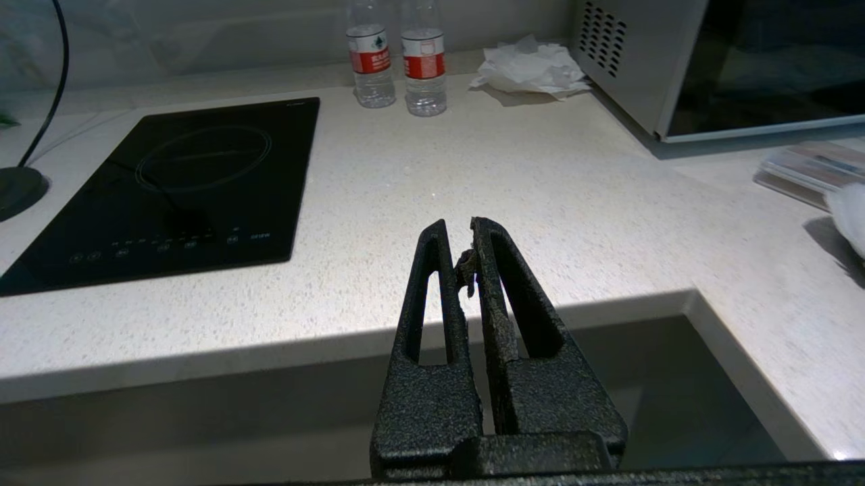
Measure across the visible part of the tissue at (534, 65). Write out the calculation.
True size ≈ 17.1 cm
Endpoints: (485, 58), (583, 73)
Size in pixels = √((583 − 485)² + (73 − 58)²) = 99 px
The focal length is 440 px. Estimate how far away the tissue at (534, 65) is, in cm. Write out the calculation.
Depth = focal length × true size ÷ size in pixels = 440 × 17.1 ÷ 99 = 76.0 cm
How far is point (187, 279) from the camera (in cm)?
44.8
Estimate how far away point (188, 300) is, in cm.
42.7
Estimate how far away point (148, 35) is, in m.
0.741
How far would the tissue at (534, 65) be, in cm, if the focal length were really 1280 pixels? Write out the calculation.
Depth = focal length × true size ÷ size in pixels = 1280 × 17.1 ÷ 99 = 221.1 cm
